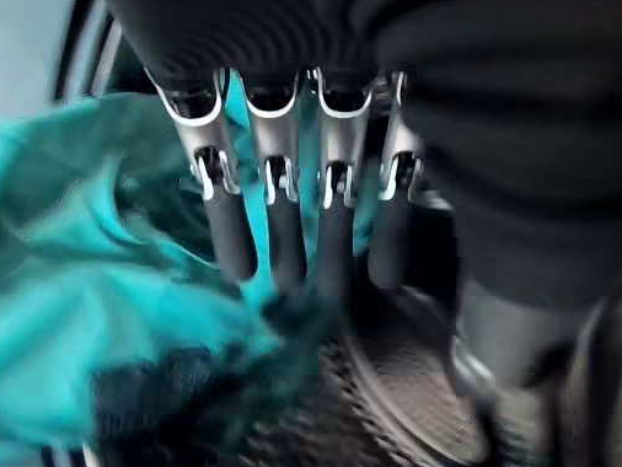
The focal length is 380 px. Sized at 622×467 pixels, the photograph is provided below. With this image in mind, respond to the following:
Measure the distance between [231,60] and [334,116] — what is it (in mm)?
32

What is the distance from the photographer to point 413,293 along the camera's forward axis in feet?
0.508

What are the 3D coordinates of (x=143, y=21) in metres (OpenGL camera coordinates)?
(-0.028, 0.035, -0.066)

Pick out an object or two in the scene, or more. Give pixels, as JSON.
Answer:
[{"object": "teal cloth", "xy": [54, 299]}, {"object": "dark drum", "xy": [397, 435]}]

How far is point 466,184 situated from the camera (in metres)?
0.071

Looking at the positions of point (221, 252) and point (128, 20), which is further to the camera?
point (221, 252)

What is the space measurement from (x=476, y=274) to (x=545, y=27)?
0.155 ft

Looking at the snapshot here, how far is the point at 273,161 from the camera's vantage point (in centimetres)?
11.2

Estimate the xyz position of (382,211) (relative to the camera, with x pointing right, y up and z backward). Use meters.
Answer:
(0.021, 0.006, -0.115)

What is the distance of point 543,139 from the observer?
5.3cm

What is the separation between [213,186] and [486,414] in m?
0.104

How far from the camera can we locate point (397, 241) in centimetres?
11.2

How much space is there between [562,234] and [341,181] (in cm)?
6.1

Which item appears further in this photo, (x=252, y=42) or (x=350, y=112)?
(x=350, y=112)

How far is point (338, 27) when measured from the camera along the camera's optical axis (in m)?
0.064

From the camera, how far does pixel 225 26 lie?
0.068 metres

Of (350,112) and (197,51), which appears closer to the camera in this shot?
(197,51)

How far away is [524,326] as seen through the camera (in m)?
0.082
